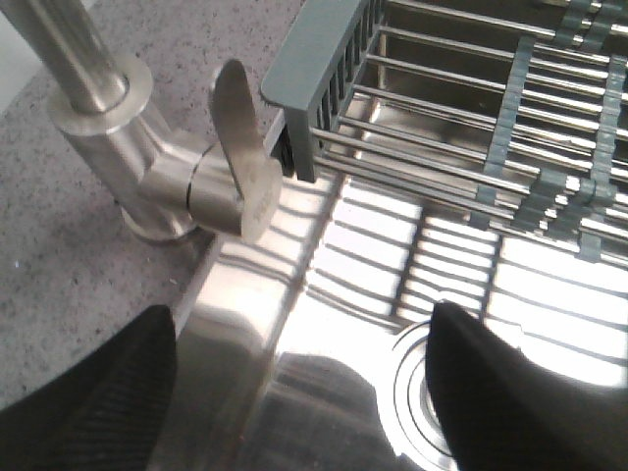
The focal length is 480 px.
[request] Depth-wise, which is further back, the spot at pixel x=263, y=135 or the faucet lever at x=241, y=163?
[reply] The spot at pixel x=263, y=135
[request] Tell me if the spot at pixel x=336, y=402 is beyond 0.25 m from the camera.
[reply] Yes
